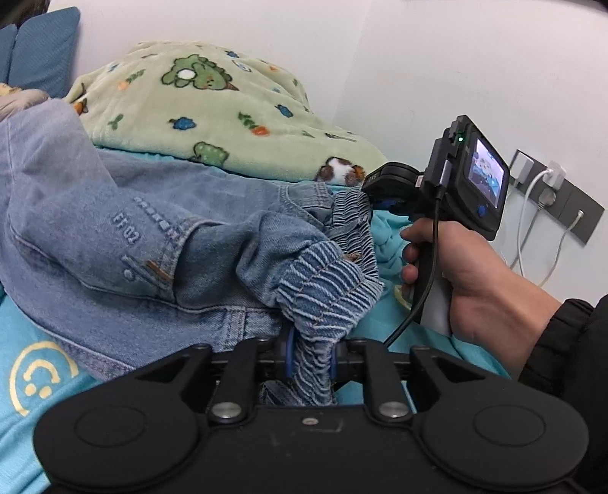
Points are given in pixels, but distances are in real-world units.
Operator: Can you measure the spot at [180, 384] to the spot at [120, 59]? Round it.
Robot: 95 cm
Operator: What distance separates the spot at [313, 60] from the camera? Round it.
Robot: 102 cm
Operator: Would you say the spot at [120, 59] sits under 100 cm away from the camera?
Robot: Yes
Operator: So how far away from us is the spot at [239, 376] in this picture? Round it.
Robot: 8 cm
